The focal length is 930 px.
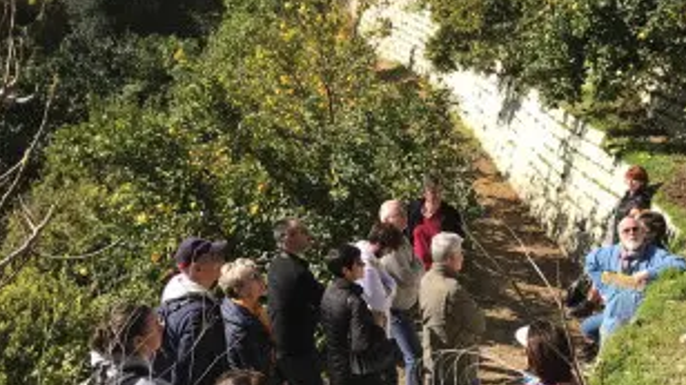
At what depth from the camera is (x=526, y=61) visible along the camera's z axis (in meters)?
10.6

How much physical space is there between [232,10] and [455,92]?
4517mm

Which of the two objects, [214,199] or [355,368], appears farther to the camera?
[214,199]

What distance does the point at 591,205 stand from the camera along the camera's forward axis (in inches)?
393

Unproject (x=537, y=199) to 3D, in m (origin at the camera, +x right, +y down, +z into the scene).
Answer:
(2.45, 0.08, 11.66)

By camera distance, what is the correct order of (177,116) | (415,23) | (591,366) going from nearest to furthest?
(591,366), (177,116), (415,23)

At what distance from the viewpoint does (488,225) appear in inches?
443

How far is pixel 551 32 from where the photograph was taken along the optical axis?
9.89 m

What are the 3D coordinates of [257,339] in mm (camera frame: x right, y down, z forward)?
(-431, 740, 4734)

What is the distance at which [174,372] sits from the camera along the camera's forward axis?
4498mm

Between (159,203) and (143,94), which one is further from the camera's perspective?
(143,94)

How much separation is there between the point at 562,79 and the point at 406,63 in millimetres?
8229

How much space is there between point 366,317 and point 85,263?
5118mm

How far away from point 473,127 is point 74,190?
6424mm

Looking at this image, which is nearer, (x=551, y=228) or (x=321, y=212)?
(x=321, y=212)

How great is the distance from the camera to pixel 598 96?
991cm

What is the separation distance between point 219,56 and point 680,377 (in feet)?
31.7

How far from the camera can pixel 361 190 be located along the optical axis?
9304mm

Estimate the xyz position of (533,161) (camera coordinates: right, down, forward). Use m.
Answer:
(2.44, -0.40, 11.91)

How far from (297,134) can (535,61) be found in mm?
2771

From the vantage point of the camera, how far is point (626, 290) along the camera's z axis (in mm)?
6091

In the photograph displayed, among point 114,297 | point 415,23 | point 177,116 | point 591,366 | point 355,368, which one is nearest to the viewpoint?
point 355,368

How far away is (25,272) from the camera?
363 inches
